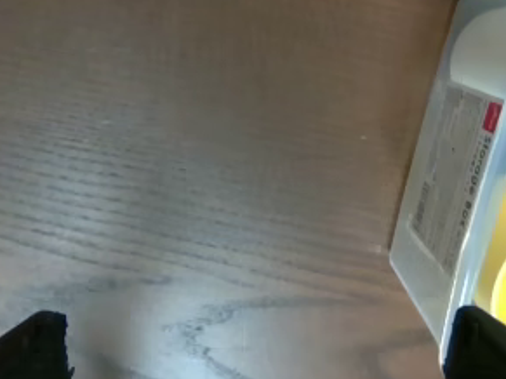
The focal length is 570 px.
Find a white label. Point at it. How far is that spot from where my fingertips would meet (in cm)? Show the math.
Where the fingertips would meet: at (239, 338), depth ≈ 9.5 cm
White label: at (472, 110), depth ≈ 24.9 cm
Forward = object depth − fingertip depth = 24.9 − 9.5 = 15.4 cm
Right of the fingertips ≈ 10.1 cm
Down from the fingertips ≈ -4.6 cm
Distance = √(forward² + right² + down²) = √(15.4² + 10.1² + (-4.6)²) = 19.0 cm
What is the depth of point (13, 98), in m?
0.28
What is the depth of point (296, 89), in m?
0.30
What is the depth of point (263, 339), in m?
0.34
